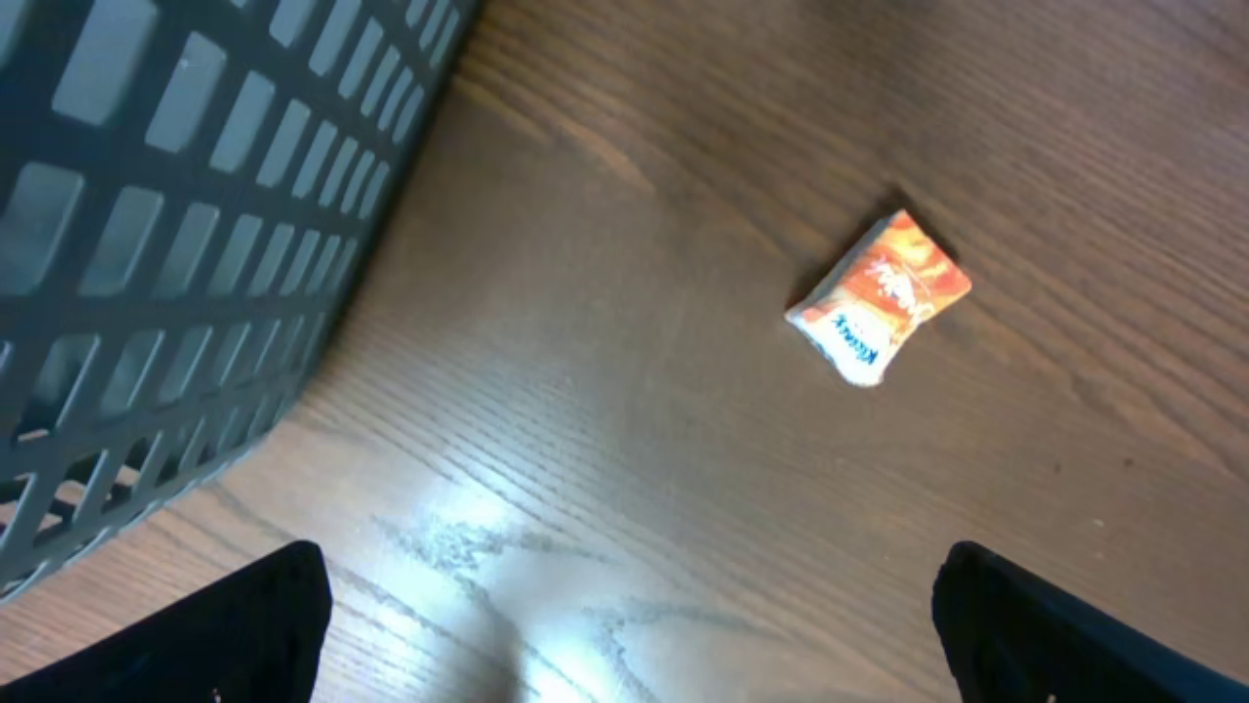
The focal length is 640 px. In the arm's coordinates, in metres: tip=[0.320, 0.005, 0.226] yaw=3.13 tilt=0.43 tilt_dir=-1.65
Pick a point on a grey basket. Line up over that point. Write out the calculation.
Grey basket: at (215, 118)
Where the gripper would land: (611, 404)
Offset right in the picture: about -0.097 m
Offset up in the picture: about 0.088 m
Picture right, in the arm's axes = (cos(yaw), sin(yaw)) = (cos(3.13), sin(3.13)) = (-1.000, 0.012)
Picture up, in the arm's axes = (-sin(yaw), cos(yaw)) = (-0.012, -1.000)
Move = offset right * picture right + offset up * picture up = -0.097 * (-1.000, 0.012) + 0.088 * (-0.012, -1.000) = (0.096, -0.089) m
Goal = tip + move = (0.320, 0.005) + (0.096, -0.089) = (0.416, -0.084) m
Distance to move = sqrt(0.096^2 + (-0.089)^2) = 0.131 m
Lined up to begin with (within 0.02 m)? 0.131 >= 0.02, so no
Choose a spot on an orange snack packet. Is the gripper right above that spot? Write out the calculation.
Orange snack packet: at (894, 282)
Where the gripper would land: (611, 404)
Offset right in the picture: about 0.133 m
Offset up in the picture: about 0.064 m
Picture right, in the arm's axes = (cos(yaw), sin(yaw)) = (cos(3.13), sin(3.13)) = (-1.000, 0.012)
Picture up, in the arm's axes = (-sin(yaw), cos(yaw)) = (-0.012, -1.000)
Move = offset right * picture right + offset up * picture up = 0.133 * (-1.000, 0.012) + 0.064 * (-0.012, -1.000) = (-0.134, -0.062) m
Goal = tip + move = (0.320, 0.005) + (-0.134, -0.062) = (0.186, -0.057) m
Distance to move = sqrt((-0.134)^2 + (-0.062)^2) = 0.148 m
Lined up (within 0.02 m)? 0.148 >= 0.02, so no
